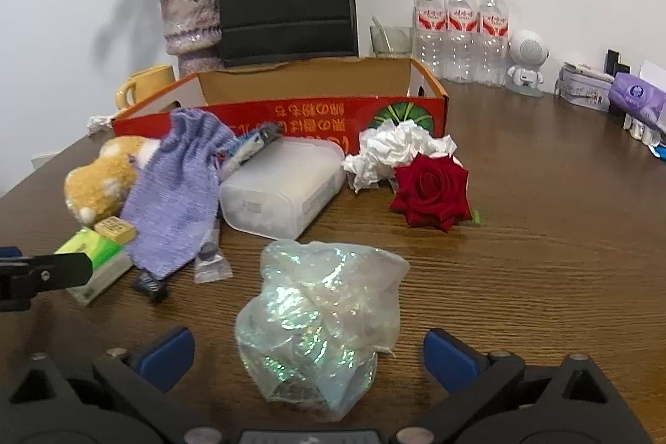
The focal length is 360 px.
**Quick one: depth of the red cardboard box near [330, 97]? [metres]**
0.284

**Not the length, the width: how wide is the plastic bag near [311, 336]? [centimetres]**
6.3

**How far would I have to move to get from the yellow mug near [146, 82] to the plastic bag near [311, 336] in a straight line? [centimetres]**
66.1

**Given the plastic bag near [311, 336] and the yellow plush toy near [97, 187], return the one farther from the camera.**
yellow plush toy

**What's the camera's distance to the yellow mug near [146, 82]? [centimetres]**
59.6

